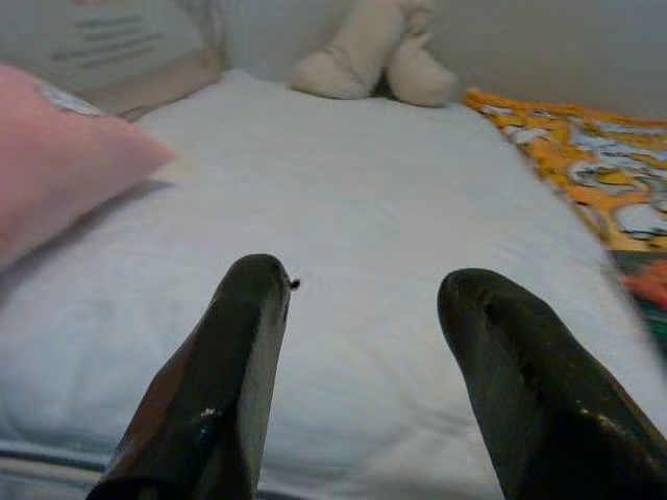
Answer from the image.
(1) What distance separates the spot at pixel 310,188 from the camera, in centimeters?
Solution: Close to 62.7cm.
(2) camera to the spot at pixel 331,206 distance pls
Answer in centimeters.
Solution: I'd estimate 57.9cm.
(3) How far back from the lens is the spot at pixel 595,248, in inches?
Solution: About 21.5in.
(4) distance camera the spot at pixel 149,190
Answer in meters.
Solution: That's 0.549m.
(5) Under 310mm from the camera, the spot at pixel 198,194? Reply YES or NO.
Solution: NO.
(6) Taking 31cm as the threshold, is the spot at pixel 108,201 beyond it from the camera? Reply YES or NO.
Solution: YES.
